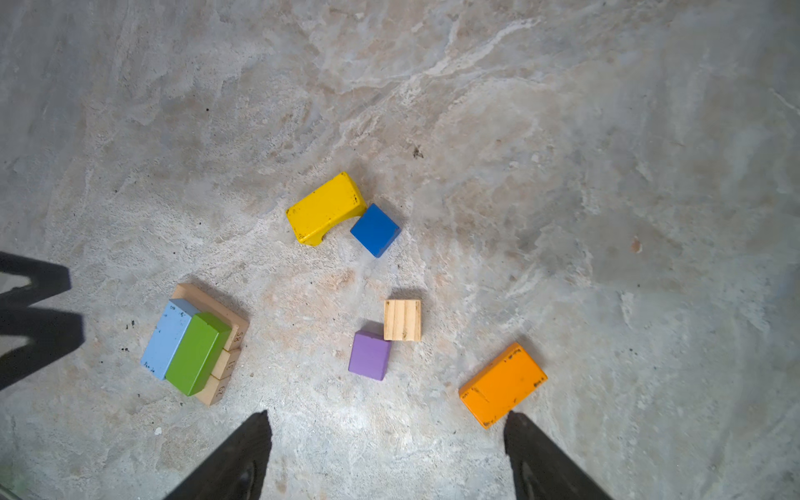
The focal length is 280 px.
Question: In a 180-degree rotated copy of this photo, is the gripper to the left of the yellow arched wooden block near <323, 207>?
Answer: Yes.

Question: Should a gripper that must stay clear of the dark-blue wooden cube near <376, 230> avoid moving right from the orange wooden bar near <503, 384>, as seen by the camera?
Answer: No.

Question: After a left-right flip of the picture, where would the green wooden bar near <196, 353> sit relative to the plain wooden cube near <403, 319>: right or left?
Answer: Right.

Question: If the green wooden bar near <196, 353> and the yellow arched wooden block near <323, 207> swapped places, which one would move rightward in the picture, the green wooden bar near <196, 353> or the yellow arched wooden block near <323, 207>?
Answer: The green wooden bar.

